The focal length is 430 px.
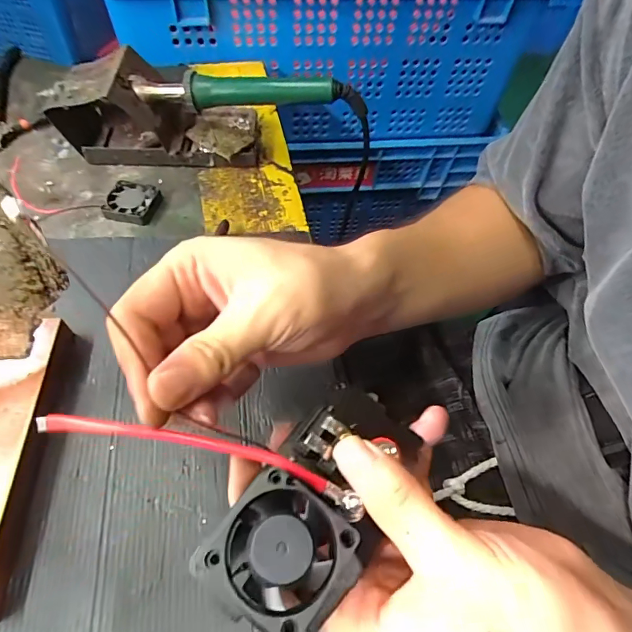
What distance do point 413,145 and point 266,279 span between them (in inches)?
22.77

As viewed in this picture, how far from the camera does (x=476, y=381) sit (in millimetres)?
393

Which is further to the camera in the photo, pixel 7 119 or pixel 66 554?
pixel 7 119

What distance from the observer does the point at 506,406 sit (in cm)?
35.2

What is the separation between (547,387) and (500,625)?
0.820 ft

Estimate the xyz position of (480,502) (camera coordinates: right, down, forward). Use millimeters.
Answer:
(126, 142, 326)

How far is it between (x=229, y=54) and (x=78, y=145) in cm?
24.4

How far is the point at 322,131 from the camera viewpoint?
25.71 inches

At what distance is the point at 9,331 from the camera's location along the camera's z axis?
25.7 centimetres

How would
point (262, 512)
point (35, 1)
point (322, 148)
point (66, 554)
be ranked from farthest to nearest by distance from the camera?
point (35, 1)
point (322, 148)
point (66, 554)
point (262, 512)

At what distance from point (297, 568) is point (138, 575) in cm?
13.7

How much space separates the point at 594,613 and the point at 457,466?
0.689 ft

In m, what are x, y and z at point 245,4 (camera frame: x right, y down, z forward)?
(-0.081, -0.360, 0.495)

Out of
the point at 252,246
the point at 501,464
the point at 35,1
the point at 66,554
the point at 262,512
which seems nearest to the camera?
the point at 262,512

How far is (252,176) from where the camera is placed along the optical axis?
1.362 ft

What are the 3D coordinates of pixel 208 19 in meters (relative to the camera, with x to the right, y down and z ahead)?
(-0.125, -0.346, 0.499)

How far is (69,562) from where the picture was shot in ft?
0.765

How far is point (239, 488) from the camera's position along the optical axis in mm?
169

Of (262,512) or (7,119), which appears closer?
(262,512)

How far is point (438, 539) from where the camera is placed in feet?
0.464

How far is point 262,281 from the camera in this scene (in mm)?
190

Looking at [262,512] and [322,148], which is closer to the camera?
[262,512]

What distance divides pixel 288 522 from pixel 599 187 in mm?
239
